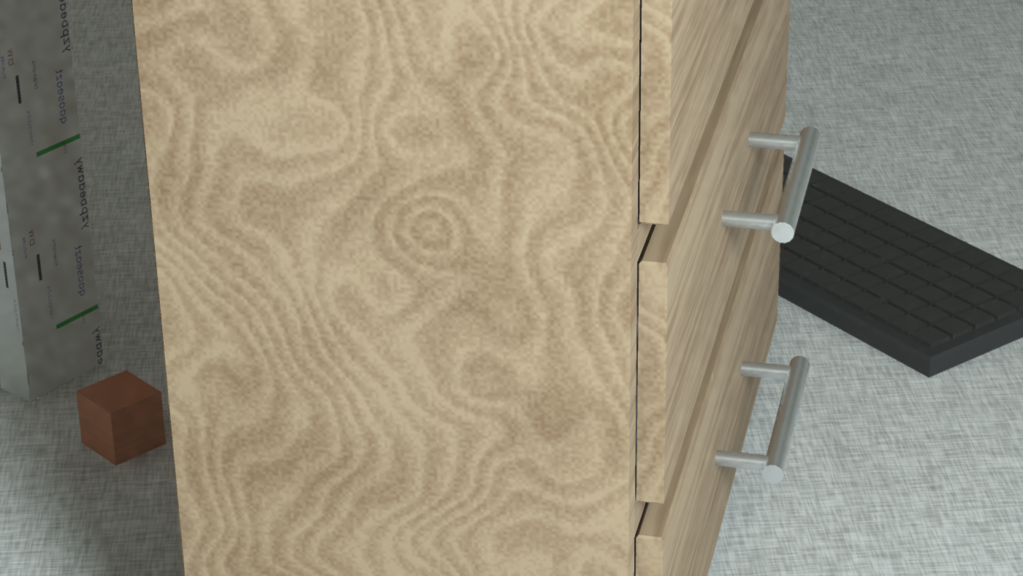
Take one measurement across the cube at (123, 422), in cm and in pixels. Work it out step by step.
Real span ~ 4.8 cm
Edge pixels: (105, 378), (137, 455)
Span in the image = sqrt((137 - 105)**2 + (455 - 378)**2) = 83 px
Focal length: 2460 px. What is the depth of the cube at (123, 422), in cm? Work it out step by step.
Depth = focal length * real span / span in the image = 2460 * 4.8 / 83 = 142.3 cm
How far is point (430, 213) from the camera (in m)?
1.001
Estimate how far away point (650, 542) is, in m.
1.077
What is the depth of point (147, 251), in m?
1.624
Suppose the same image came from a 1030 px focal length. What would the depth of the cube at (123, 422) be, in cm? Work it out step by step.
Depth = focal length * real span / span in the image = 1030 * 4.8 / 83 = 59.6 cm
